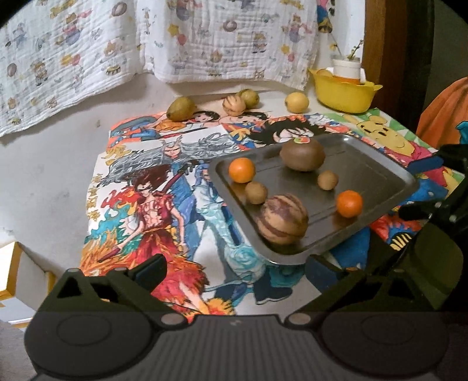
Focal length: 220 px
Prompt: Looking from the camera, should the label 'the tan striped fruit at 283,220 is on the right of the green fruit at 182,107' be rejected?
Response: No

Prompt: In the picture, if the green fruit at 182,107 slid a little to the right, would the sideways gap between the green fruit at 182,107 and the tan striped fruit at 283,220 widen?
Response: No

Prompt: To set a sponge in the opposite half of the image from the part of the yellow bowl at 343,97, should the robot put it in the left or right half?
Response: Left

